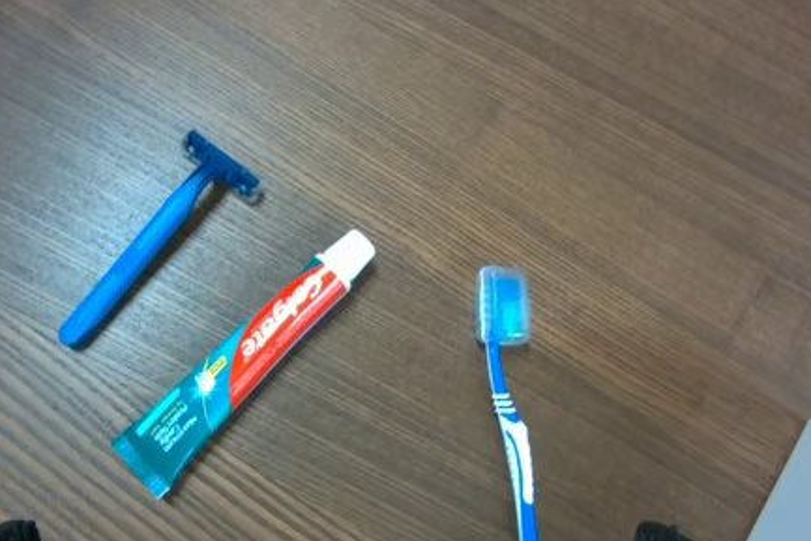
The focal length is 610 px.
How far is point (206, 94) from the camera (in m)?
0.30
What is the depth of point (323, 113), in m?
0.30
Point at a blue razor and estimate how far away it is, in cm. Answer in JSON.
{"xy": [218, 169], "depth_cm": 28.0}
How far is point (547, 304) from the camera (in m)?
0.30
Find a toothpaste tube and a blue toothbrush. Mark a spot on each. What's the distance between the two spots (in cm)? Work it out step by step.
Toothpaste tube: pixel (163, 438), depth ≈ 26.2 cm
Blue toothbrush: pixel (501, 281), depth ≈ 28.4 cm
Offset in the image plane ≈ 16.6 cm
Depth offset = 28.4 − 26.2 = 2.2 cm
Total distance = √(offset in the image plane² + depth offset²) = √(16.6² + 2.2²) = 16.7 cm
